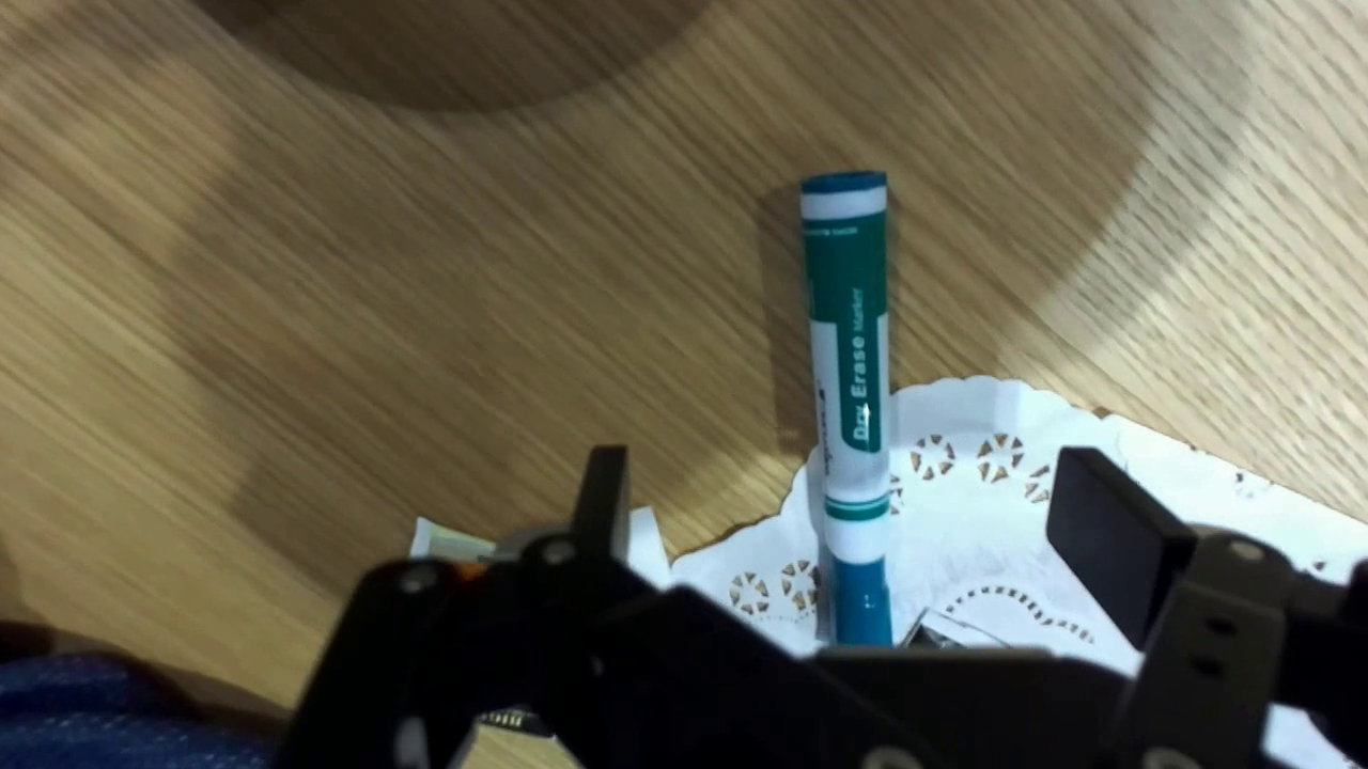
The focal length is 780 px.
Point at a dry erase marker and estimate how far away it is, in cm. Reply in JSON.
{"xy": [842, 201], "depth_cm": 16.8}
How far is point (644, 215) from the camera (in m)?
0.19
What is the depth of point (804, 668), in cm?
8.5
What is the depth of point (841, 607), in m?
0.21
